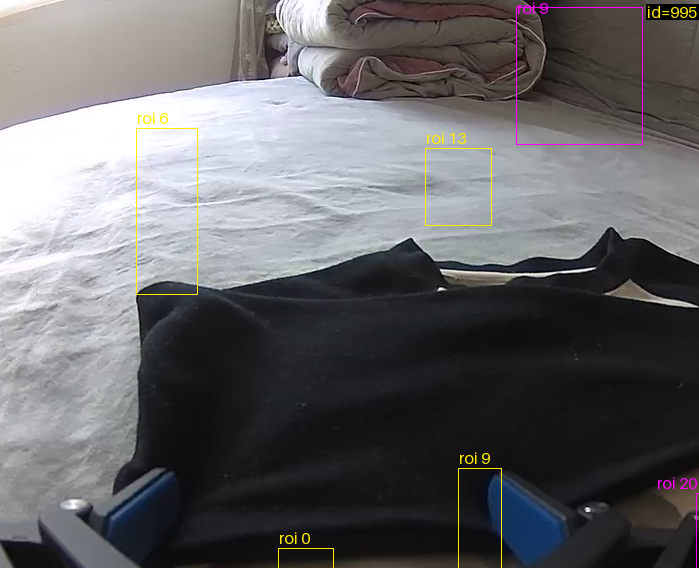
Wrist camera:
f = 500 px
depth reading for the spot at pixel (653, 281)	26.9 cm
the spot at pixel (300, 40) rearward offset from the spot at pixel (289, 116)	40.5 cm
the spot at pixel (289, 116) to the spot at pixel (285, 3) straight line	67.3 cm
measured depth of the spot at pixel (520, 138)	62.9 cm
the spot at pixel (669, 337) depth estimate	21.0 cm
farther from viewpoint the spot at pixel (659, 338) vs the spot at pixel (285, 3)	the spot at pixel (285, 3)
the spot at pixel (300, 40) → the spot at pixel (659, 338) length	117.0 cm
